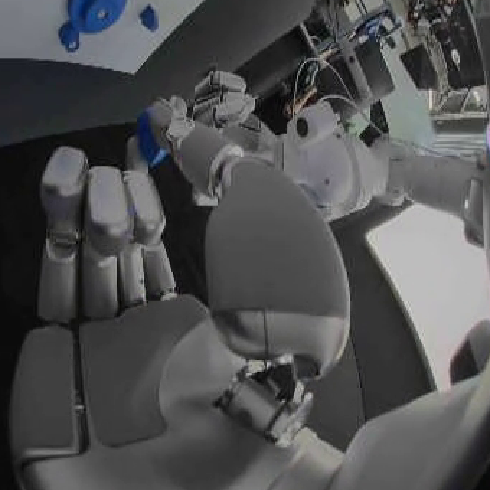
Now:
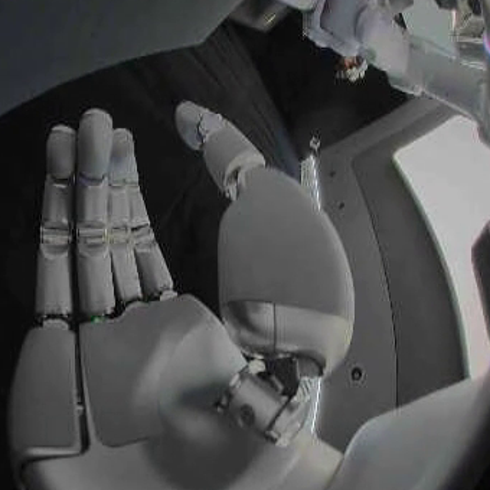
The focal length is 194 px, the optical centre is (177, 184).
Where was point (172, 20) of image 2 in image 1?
[135, 95]
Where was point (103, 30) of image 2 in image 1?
[43, 101]
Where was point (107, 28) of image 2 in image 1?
[49, 98]
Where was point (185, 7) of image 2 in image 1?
[150, 83]
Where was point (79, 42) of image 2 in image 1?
[15, 111]
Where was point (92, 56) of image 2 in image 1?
[35, 124]
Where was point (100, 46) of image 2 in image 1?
[43, 116]
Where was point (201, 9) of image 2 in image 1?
[170, 86]
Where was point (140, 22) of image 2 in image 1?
[92, 95]
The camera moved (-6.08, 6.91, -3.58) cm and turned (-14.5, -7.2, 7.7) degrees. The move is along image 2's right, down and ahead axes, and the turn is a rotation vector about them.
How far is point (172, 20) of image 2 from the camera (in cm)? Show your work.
In image 1: (135, 95)
Lens distortion: too large to triangulate
Depth ≈ 40.8 cm
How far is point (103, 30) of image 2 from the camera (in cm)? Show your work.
In image 1: (43, 101)
Lens distortion: too large to triangulate
Depth ≈ 26.4 cm
